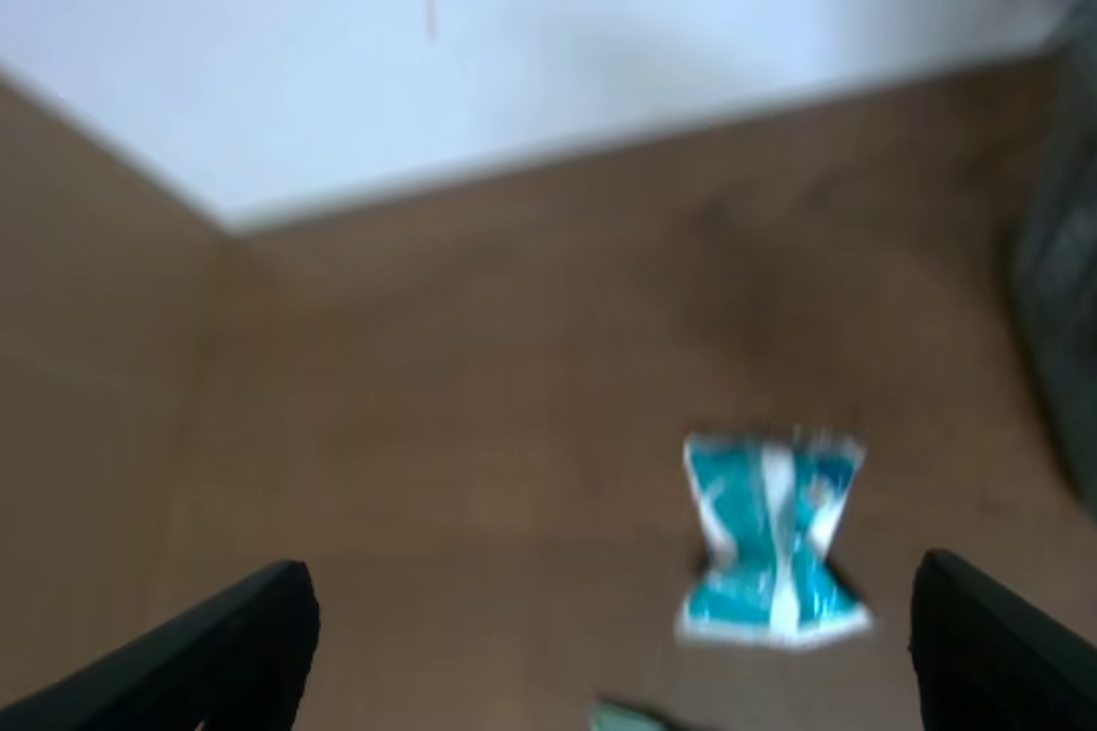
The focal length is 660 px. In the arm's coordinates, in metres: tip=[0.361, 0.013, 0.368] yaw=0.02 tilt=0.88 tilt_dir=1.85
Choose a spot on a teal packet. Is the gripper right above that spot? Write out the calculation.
Teal packet: at (770, 484)
Where the gripper would land: (747, 628)
Error right in the image ≈ 0.022 m
Error up in the image ≈ 0.088 m
Image right, in the arm's axes = (cos(yaw), sin(yaw)) = (cos(0.02), sin(0.02)) = (1.000, 0.020)
Image up, in the arm's axes = (-sin(yaw), cos(yaw)) = (-0.020, 1.000)
Move = error right · image right + error up · image up = 0.022 · (1.000, 0.020) + 0.088 · (-0.020, 1.000) = (0.020, 0.088) m
New position = tip + move = (0.361, 0.013) + (0.020, 0.088) = (0.381, 0.101) m
Length of the move = √(0.020² + 0.088²) = 0.090 m
Lined up (within 0.02 m)? 0.090 ≥ 0.02, so no
